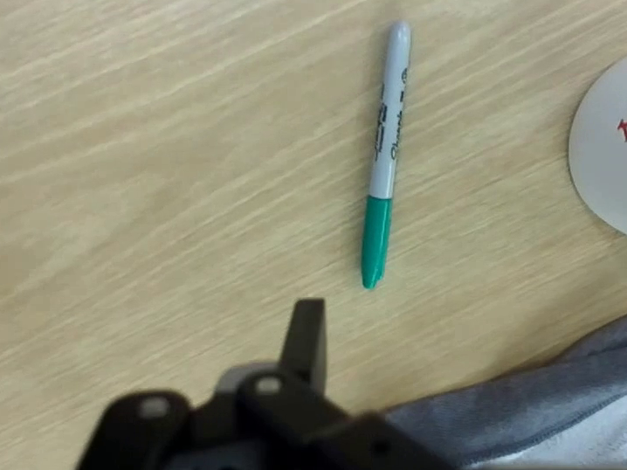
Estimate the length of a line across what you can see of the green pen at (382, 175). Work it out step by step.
Actual size ≈ 13.5 cm
Edges: (369, 288), (400, 22)
Apparent size = √((400 − 369)² + (288 − 22)²) = 268 px
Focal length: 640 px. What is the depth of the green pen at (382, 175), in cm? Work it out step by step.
Depth = focal length × actual size ÷ apparent size = 640 × 13.5 ÷ 268 = 32.2 cm
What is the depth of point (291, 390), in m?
0.115
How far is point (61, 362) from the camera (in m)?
0.354
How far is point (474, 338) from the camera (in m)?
0.377
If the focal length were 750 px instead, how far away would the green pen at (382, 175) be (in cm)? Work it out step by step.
Depth = focal length × actual size ÷ apparent size = 750 × 13.5 ÷ 268 = 37.8 cm
